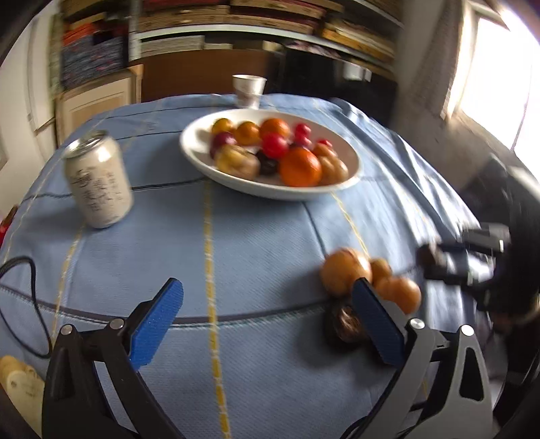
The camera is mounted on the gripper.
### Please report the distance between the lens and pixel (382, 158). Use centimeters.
Pixel (382, 158) appears at a camera distance of 37.3 centimeters.

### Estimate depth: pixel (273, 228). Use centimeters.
The range from the camera to pixel (273, 228) is 20.8 centimeters.

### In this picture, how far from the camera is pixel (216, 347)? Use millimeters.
From the viewpoint of this photo, pixel (216, 347) is 125 millimeters away.

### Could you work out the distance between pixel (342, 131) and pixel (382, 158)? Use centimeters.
As the crow flies, pixel (342, 131) to pixel (382, 158) is 13.2 centimeters.

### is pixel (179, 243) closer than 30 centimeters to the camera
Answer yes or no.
yes

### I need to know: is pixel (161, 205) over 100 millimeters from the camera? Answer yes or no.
yes

